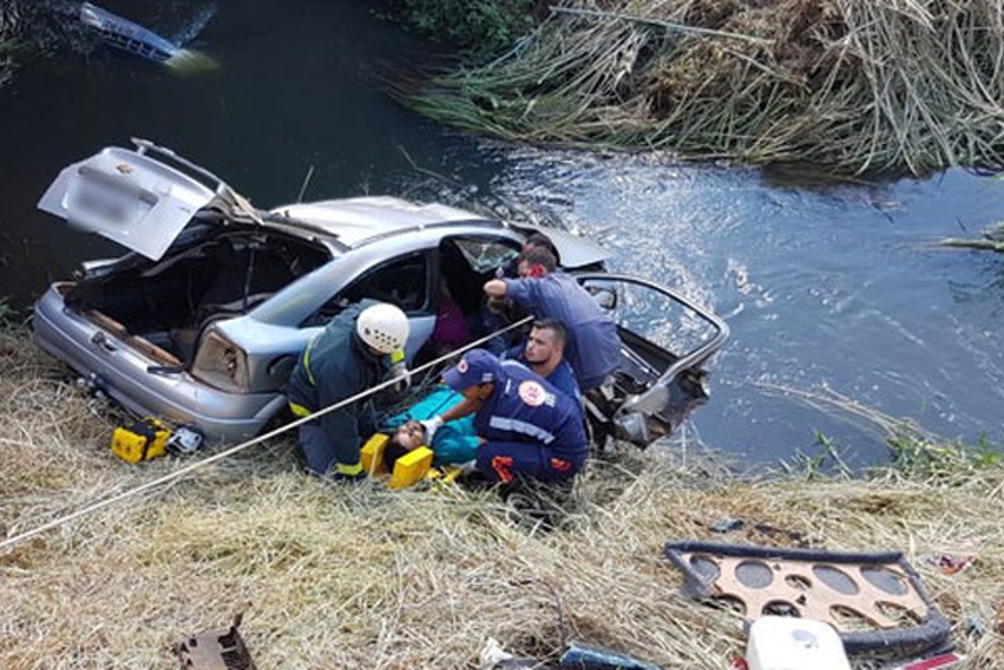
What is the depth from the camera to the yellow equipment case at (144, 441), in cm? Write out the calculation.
Opposite edges: (110, 449), (171, 431)
Physical size across the view ≈ 36.1 cm
Size in pixels = √((171 - 110)² + (449 - 431)²) = 64 px
Focal length ≈ 1100 px
Distance from the camera = focal length · physical size / size in pixels = 1100 · 36.1 / 64 = 620.5 cm
